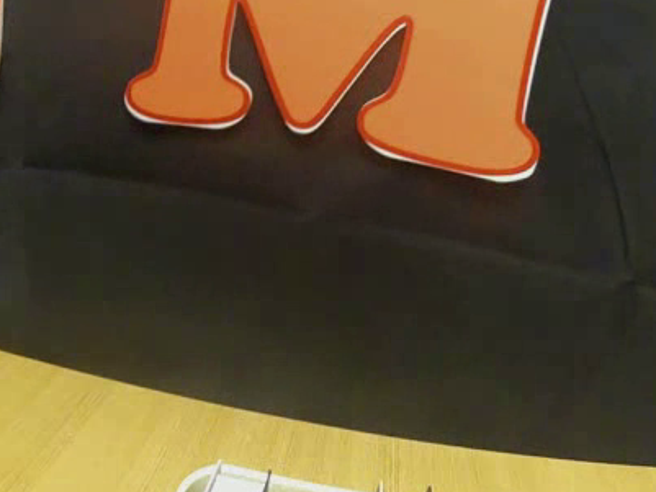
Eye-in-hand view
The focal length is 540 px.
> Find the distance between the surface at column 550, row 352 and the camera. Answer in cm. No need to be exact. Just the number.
49
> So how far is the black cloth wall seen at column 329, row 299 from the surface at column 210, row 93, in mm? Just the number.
245
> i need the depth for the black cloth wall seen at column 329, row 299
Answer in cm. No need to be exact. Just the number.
51
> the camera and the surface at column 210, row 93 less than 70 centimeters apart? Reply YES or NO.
YES
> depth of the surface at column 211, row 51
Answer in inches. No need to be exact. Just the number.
16
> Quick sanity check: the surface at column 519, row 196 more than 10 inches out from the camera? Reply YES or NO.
YES
